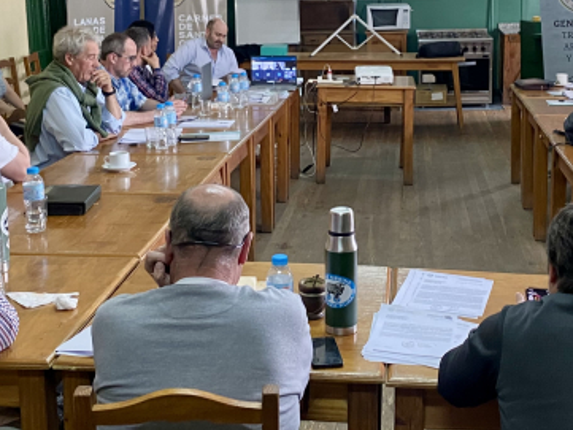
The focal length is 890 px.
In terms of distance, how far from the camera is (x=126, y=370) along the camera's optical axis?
5.73 ft

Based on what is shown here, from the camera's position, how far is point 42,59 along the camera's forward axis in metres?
7.49

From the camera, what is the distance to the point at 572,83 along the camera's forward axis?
6.39 metres

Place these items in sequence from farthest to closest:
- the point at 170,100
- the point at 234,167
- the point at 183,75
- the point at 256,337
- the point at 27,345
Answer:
the point at 183,75 → the point at 170,100 → the point at 234,167 → the point at 27,345 → the point at 256,337

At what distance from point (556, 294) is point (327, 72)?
17.8 ft

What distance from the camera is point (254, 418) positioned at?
1.58 meters

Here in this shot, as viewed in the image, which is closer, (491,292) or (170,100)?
(491,292)

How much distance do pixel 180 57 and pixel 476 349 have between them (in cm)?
561

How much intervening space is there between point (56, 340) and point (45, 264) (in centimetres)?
57

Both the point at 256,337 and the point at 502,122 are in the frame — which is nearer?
the point at 256,337

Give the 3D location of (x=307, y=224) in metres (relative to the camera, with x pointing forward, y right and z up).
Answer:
(5.67, 0.13, -0.05)

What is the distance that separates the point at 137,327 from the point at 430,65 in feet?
21.8

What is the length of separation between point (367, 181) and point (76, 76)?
2749 millimetres

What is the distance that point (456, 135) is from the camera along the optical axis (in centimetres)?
824

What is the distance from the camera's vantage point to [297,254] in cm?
507

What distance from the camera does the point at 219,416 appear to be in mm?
1591

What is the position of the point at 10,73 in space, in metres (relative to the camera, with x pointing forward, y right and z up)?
(6.68, -2.06, 1.06)

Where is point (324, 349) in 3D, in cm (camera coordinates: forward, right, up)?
(211, 9, -31)

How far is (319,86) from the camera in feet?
21.8

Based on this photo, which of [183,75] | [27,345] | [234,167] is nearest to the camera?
[27,345]

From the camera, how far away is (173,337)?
1733 millimetres

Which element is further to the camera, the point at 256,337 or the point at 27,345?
the point at 27,345

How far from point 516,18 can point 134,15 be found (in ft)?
13.9
